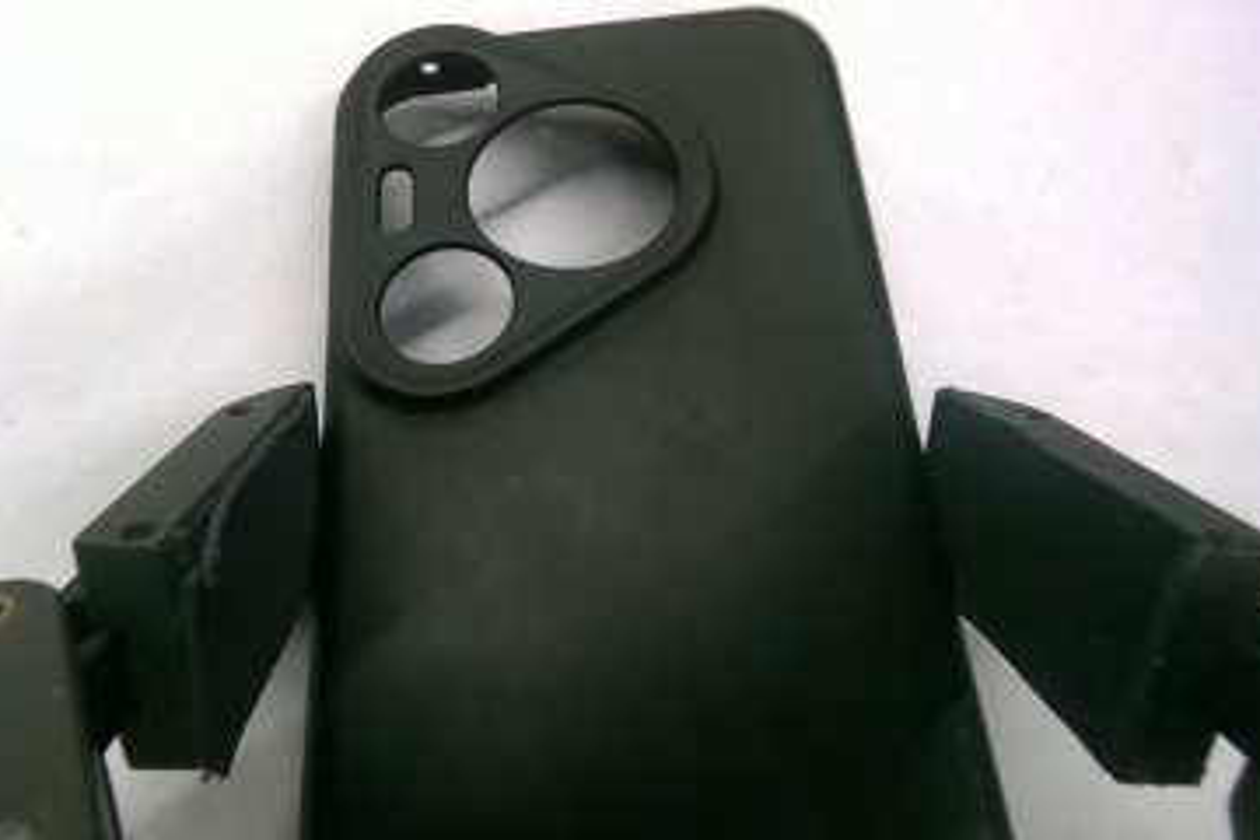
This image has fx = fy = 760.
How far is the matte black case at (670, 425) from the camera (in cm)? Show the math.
Real span: about 6.9 cm
Endpoints: (330, 425), (915, 425)
Span in the image = 915 - 330 = 585 px
Depth = focal length * real span / span in the image = 760 * 6.9 / 585 = 9.0 cm
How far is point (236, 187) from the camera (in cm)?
12.3
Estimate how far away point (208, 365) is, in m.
0.111
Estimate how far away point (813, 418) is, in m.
0.088
